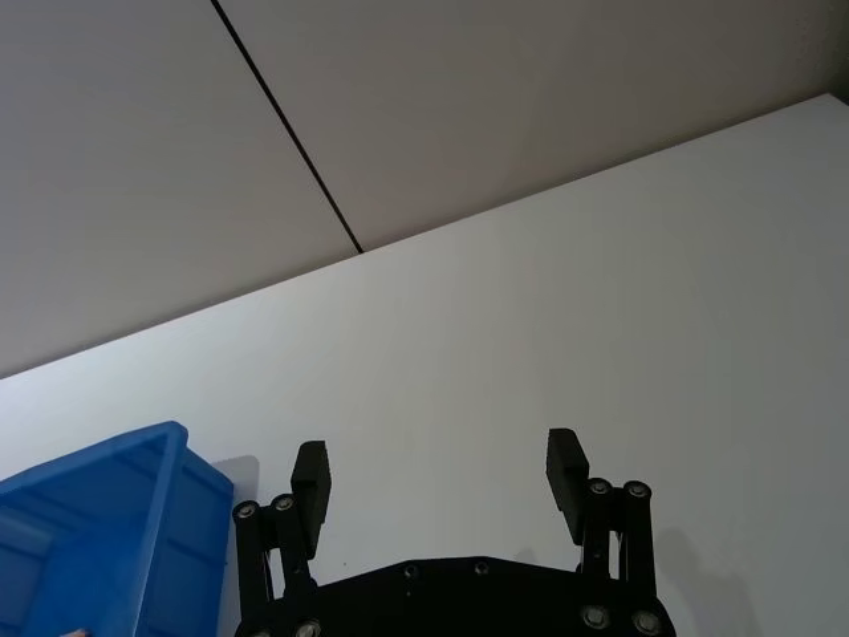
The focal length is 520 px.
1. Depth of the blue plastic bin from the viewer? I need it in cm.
38.3 cm
